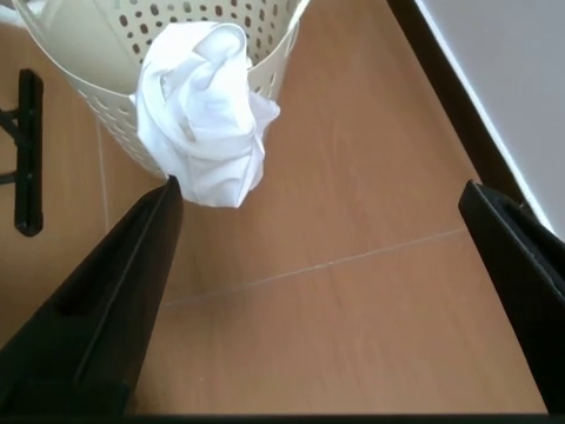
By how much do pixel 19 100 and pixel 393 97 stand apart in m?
0.860

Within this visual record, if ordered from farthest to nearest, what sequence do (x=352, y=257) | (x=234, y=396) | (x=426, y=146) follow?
(x=426, y=146) > (x=352, y=257) > (x=234, y=396)

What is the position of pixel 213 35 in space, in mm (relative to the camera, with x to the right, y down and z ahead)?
(-96, -244, 535)

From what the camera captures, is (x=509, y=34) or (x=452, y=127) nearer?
(x=509, y=34)

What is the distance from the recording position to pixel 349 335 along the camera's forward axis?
0.689 metres

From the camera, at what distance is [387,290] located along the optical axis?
727 millimetres

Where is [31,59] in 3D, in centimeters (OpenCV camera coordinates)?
(-60.9, -37.0, 94.0)

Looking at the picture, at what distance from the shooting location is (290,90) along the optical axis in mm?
929

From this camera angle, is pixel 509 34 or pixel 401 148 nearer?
pixel 509 34

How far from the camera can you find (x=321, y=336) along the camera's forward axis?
686mm

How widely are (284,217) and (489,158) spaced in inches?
18.91

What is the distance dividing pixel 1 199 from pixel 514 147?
105.3 centimetres

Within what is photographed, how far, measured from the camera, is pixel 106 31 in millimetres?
745

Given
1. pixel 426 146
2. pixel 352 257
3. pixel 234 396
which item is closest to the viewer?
pixel 234 396

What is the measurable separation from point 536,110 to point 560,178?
13.7 cm

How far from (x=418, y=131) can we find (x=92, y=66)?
2.302 ft

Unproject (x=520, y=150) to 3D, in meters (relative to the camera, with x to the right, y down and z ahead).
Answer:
(0.488, -0.127, 0.772)

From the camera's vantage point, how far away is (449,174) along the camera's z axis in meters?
0.847

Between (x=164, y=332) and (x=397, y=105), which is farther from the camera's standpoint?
(x=397, y=105)

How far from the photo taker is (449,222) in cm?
79.4

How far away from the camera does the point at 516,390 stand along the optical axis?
65.3cm

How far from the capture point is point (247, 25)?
79.5 cm

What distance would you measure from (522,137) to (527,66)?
136mm
